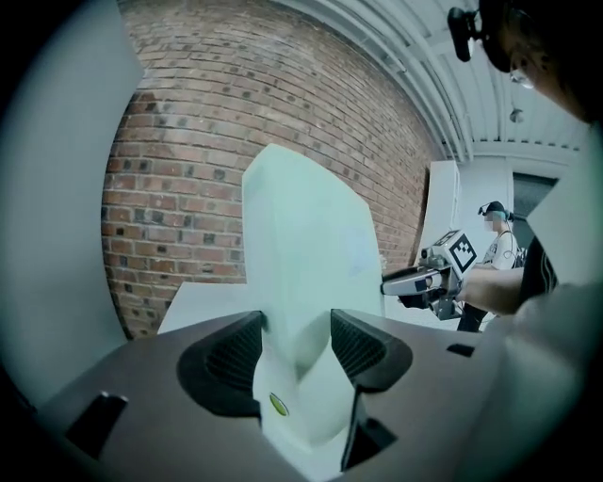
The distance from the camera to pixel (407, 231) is 112.5 cm.
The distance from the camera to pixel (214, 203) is 46.5 cm.
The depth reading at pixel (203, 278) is 49.7 cm.
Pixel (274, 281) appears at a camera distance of 9.4 cm.
